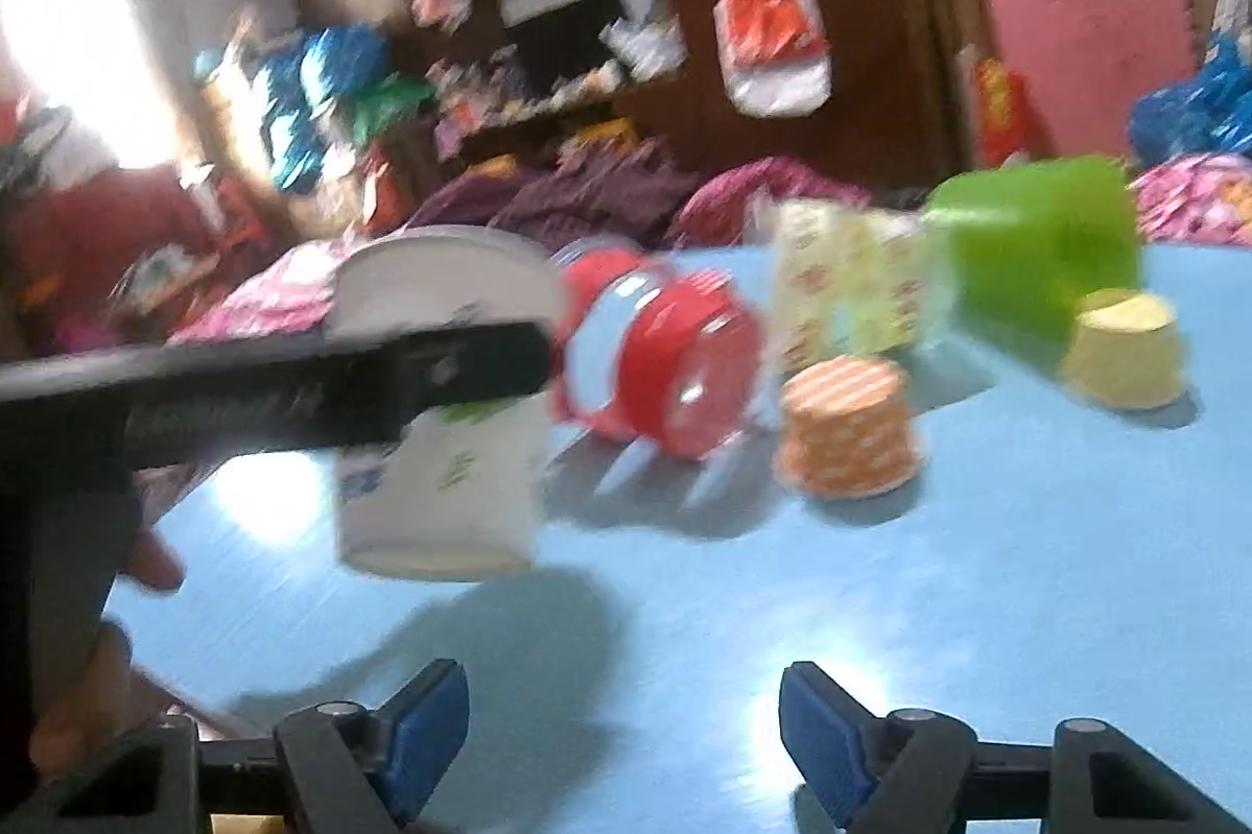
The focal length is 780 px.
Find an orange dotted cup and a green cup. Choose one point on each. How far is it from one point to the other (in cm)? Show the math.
Orange dotted cup: pixel (849, 431), depth ≈ 22.3 cm
Green cup: pixel (1042, 243), depth ≈ 24.9 cm
Offset in the image plane ≈ 11.6 cm
Depth offset = 24.9 − 22.3 = 2.6 cm
Straight-line distance = √(offset in the image plane² + depth offset²) = √(11.6² + 2.6²) = 11.9 cm
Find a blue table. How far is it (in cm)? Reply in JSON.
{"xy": [1053, 577], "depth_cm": 18.0}
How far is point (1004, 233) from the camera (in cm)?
26.2
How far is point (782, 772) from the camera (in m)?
0.160
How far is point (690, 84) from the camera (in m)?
2.400
